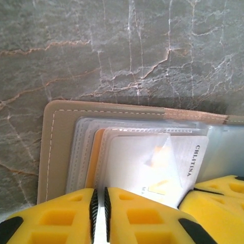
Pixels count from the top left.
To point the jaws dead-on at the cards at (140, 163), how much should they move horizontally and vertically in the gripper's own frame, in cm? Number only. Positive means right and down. (+1.9, -1.4)
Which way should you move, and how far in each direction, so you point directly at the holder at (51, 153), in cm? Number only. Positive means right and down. (-2.1, -2.3)
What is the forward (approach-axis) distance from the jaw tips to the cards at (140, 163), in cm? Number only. 0.8
